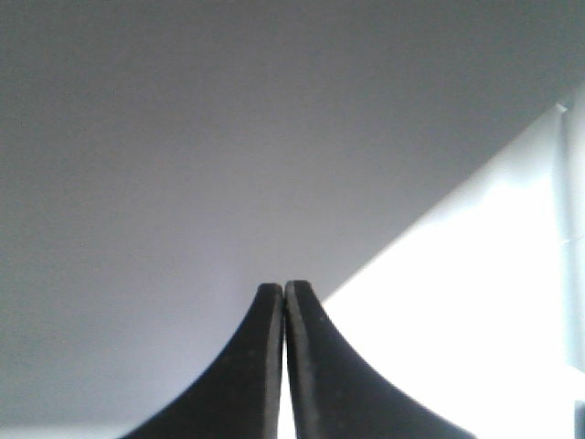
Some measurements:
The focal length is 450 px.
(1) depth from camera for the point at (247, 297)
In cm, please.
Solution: Approximately 47.1 cm.
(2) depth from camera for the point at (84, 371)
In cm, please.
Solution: Approximately 49.3 cm.
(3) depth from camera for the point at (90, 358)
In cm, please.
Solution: Approximately 47.5 cm.
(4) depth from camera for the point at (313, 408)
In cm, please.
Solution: Approximately 7.0 cm.
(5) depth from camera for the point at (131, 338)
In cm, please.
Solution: Approximately 46.8 cm.
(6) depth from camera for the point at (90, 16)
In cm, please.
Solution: Approximately 20.9 cm.
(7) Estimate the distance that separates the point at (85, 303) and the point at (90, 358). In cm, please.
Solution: Approximately 11.2 cm.
